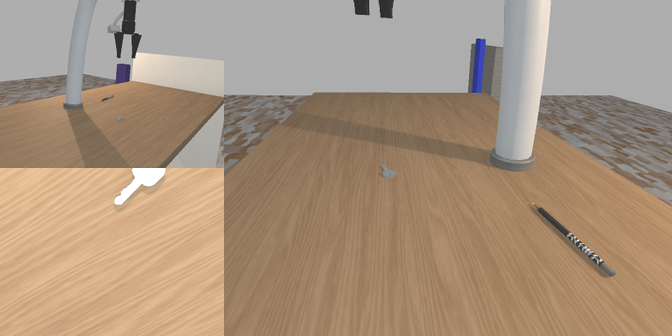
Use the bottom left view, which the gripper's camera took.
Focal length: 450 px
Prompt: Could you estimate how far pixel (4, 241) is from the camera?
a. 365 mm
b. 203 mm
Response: a

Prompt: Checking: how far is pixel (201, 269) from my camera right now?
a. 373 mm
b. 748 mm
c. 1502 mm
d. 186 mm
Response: a

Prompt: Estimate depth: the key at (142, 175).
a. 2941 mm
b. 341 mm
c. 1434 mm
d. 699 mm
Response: b

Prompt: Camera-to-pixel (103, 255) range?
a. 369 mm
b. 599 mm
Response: a

